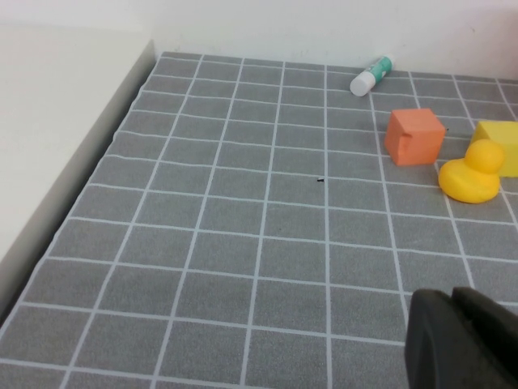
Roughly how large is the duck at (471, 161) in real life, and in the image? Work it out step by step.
True size ≈ 5.1 cm
Opposite edges: (464, 201), (476, 140)
Size in pixels = √((476 − 464)² + (201 − 140)²) = 62 px
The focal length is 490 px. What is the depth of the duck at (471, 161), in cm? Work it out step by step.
Distance = focal length × true size ÷ size in pixels = 490 × 5.1 ÷ 62 = 40.3 cm
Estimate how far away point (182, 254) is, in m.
0.354
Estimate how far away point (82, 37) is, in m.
0.597
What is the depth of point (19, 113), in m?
0.469
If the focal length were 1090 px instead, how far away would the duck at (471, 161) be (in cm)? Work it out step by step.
Distance = focal length × true size ÷ size in pixels = 1090 × 5.1 ÷ 62 = 89.7 cm
